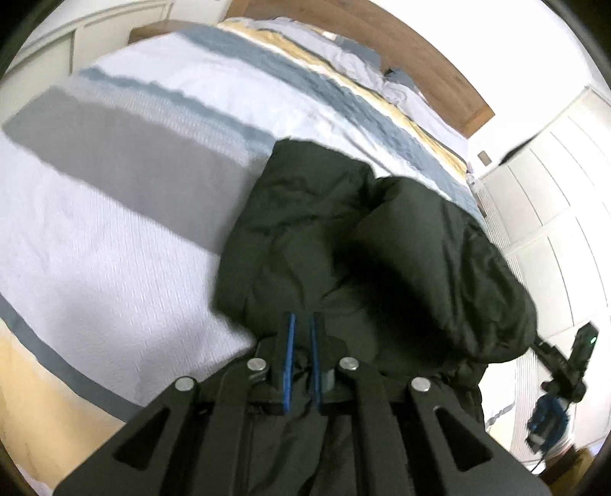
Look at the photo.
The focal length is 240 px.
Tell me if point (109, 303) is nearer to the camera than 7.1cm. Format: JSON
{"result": false}

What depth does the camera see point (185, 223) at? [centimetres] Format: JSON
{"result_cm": 24}

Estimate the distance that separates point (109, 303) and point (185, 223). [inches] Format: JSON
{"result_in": 5}

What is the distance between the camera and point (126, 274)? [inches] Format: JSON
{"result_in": 7}

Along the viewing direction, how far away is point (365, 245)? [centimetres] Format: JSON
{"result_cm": 21}

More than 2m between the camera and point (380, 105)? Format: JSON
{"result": false}

